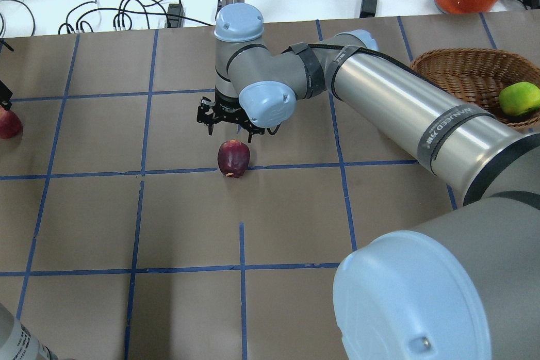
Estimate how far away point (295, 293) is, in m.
0.76
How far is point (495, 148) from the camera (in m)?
0.31
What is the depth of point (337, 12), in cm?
118.1
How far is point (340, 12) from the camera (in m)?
1.18
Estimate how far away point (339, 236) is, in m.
0.80
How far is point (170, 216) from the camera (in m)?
0.84
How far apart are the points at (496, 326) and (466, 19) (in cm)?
112.3
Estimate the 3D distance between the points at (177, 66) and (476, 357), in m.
0.97
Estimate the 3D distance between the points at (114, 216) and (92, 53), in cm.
52.2
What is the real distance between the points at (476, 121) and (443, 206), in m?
0.55
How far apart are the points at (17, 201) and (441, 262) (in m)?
0.93
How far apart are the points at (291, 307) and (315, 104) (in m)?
0.51
